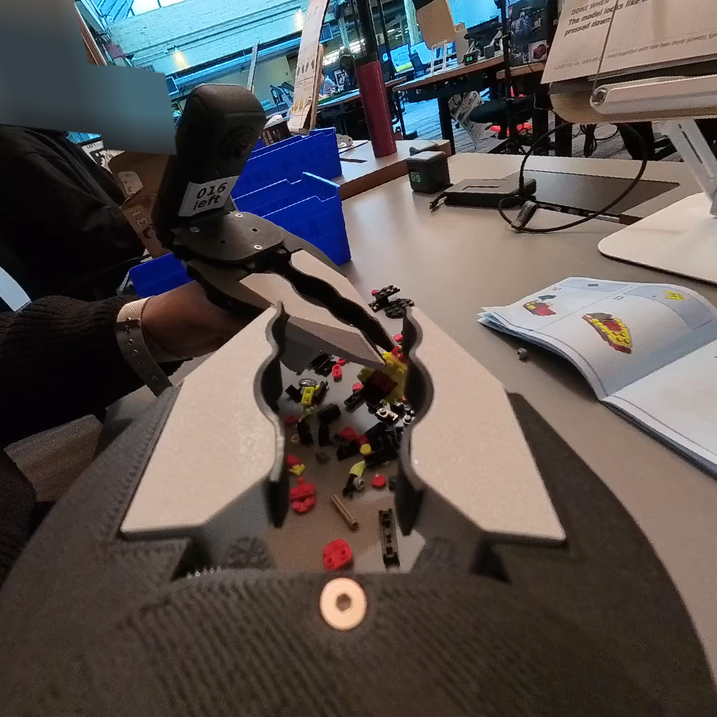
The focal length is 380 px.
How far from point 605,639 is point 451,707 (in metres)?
0.024

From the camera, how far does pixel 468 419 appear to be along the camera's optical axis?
3.35 inches

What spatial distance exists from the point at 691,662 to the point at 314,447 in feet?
0.796

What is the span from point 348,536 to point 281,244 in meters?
0.194

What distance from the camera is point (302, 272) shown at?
251 millimetres

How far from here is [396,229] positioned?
592mm

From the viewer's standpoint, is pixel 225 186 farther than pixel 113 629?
Yes

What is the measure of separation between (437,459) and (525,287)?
33.9 cm

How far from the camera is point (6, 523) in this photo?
0.762 ft

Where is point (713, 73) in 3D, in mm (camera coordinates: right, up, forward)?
(229, 184, 244)

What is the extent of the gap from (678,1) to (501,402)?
1.104ft

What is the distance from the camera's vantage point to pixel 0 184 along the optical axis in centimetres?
85.0

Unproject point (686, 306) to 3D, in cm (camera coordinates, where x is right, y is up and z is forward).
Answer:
(21.8, 3.5, 26.0)

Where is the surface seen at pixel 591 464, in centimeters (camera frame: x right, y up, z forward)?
(12.8, -5.7, 21.7)

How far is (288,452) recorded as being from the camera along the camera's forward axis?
0.929 ft

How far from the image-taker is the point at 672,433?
8.30 inches

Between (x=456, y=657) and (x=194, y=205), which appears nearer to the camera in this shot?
(x=456, y=657)

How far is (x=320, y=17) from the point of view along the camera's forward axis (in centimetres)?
102.9

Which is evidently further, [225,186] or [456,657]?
[225,186]

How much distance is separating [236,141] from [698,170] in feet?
1.281

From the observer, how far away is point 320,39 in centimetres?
103.1
